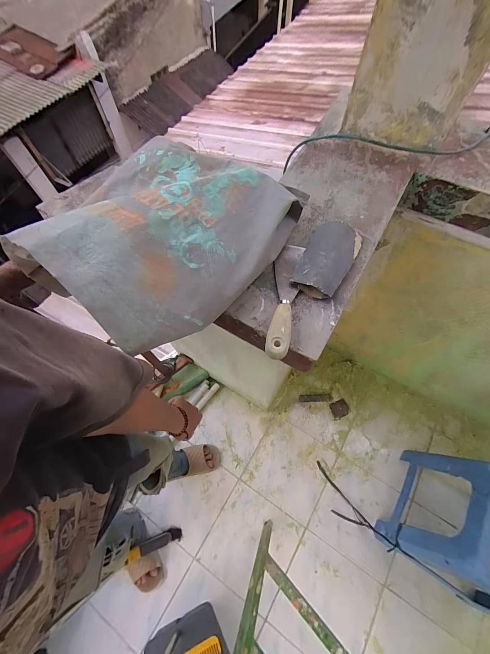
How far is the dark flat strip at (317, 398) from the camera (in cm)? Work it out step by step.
Opposite edges: (298, 398), (332, 397)
Real size ≈ 15.3 cm
Size in pixels = √((332 − 298)² + (398 − 397)²) = 34 px
Focal length ≈ 270 px
Distance from the camera = focal length × real size / size in pixels = 270 × 15.3 / 34 = 121.5 cm
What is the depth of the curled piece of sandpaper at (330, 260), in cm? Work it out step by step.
Opposite edges: (345, 223), (308, 295)
Real size ≈ 12.9 cm
Size in pixels = √((345 − 308)² + (295 − 223)²) = 81 px
Distance from the camera = focal length × real size / size in pixels = 270 × 12.9 / 81 = 43.0 cm
